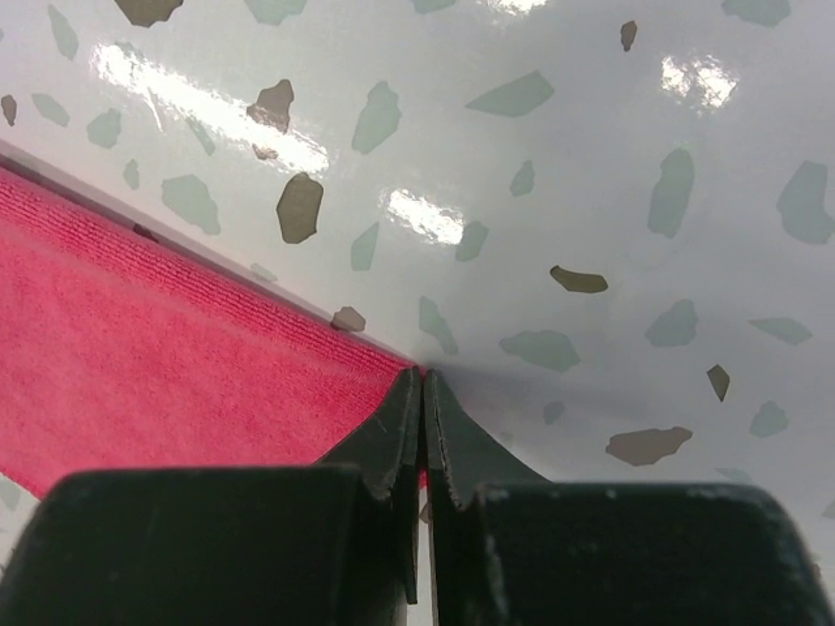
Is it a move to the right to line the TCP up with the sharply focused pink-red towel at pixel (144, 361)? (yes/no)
no
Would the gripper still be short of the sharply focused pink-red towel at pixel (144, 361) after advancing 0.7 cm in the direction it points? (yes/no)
yes
